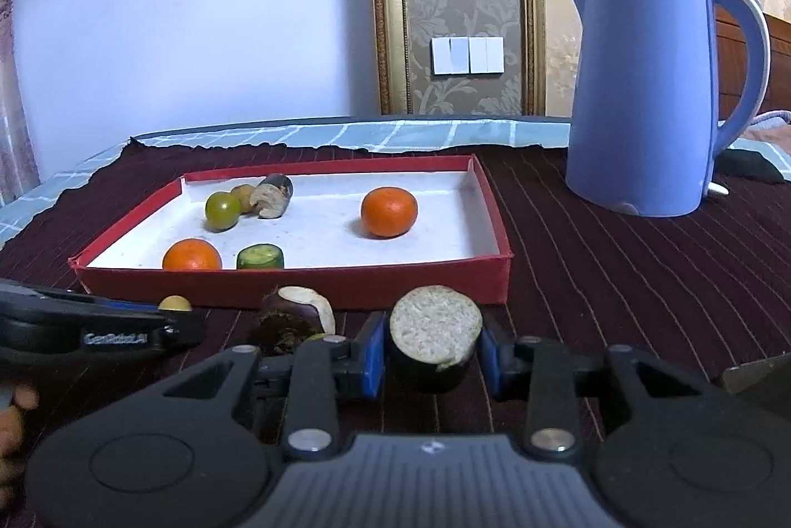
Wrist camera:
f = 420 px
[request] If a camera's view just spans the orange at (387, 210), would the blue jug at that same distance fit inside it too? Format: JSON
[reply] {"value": "no"}
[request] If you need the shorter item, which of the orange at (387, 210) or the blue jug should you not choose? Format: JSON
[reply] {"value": "the blue jug"}
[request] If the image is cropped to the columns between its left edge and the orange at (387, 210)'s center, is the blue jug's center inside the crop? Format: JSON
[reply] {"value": "no"}
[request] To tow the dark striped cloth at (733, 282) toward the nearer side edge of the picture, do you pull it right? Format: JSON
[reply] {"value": "yes"}
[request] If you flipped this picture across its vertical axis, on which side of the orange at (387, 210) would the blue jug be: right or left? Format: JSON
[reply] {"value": "left"}
